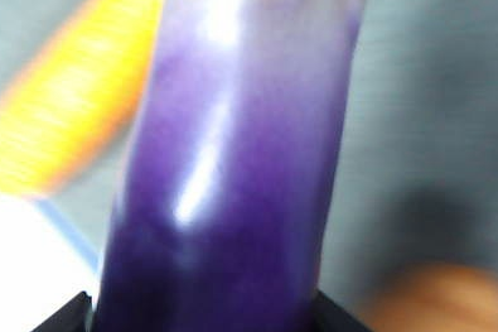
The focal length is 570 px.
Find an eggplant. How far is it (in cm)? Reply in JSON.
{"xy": [226, 249], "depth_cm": 8.0}
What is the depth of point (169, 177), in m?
0.082
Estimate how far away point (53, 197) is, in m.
0.292
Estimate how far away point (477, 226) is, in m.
0.268
